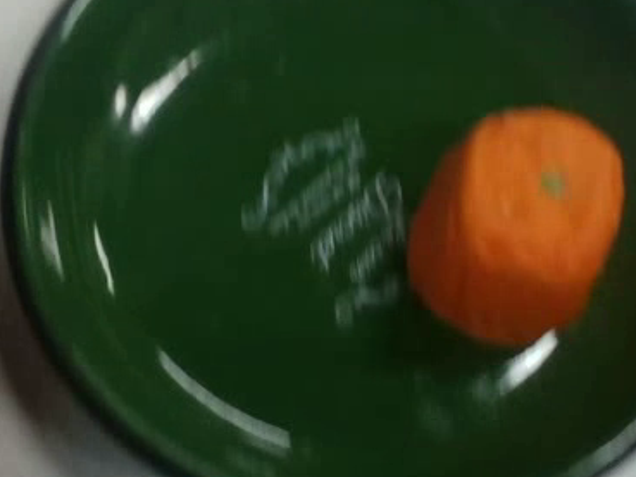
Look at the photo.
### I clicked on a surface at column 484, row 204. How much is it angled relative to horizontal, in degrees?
6

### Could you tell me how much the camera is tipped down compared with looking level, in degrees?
65

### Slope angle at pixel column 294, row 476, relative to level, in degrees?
50

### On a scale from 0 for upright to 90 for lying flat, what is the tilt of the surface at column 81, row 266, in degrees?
38

